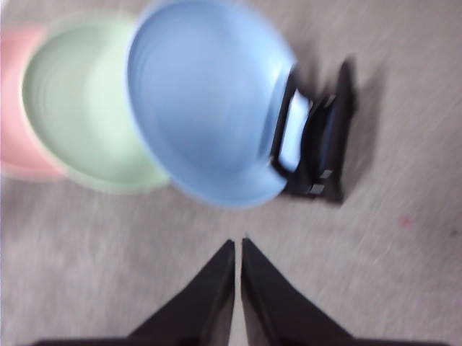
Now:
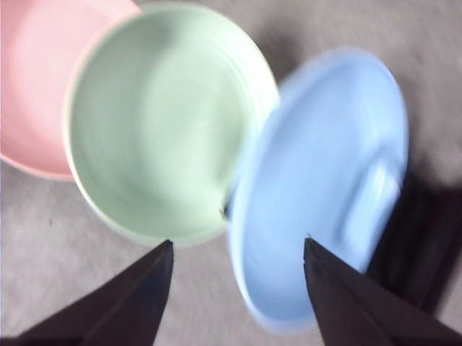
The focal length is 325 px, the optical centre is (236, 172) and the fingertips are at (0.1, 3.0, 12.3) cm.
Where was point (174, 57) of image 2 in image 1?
[104, 57]
